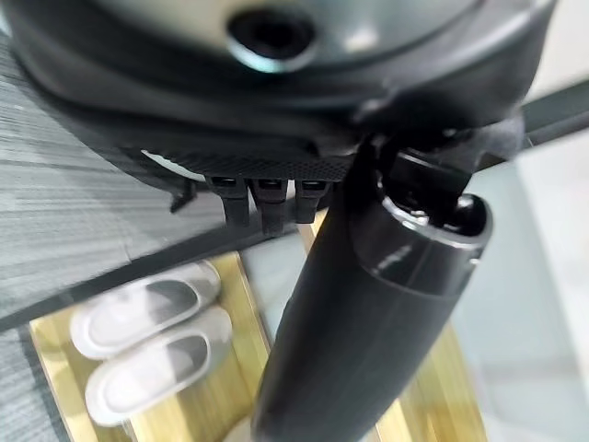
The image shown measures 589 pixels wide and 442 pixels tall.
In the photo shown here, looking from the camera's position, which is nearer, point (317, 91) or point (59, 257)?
point (317, 91)

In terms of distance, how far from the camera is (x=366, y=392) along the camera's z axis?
2.68 inches

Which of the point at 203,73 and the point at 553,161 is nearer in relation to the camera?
the point at 203,73

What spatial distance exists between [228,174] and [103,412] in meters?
0.41

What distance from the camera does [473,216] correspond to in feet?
0.19

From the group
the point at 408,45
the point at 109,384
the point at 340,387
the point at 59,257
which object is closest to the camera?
the point at 408,45

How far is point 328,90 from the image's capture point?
1.82 inches

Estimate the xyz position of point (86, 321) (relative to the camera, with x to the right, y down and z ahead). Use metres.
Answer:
(-0.277, 0.113, 0.350)

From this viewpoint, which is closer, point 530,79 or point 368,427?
point 530,79

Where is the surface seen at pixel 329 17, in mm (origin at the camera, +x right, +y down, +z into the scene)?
(3, -30, 39)

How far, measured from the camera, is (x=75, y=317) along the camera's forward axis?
35.1cm

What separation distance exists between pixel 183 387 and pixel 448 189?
0.46 metres

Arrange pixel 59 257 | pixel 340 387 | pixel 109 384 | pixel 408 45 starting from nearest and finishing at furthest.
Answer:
pixel 408 45, pixel 340 387, pixel 109 384, pixel 59 257

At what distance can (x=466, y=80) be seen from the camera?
4.5 cm

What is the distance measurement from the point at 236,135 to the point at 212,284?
0.43 m

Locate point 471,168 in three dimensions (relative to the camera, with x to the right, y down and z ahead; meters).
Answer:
(0.033, -0.013, 0.056)

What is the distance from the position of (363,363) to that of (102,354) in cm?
42.6

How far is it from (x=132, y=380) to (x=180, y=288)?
0.13 meters

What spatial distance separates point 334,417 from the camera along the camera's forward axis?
73 mm

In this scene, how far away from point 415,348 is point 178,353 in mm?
427

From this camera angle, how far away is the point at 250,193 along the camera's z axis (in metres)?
0.14

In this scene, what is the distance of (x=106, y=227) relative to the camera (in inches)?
24.47

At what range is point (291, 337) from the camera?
7.4 cm
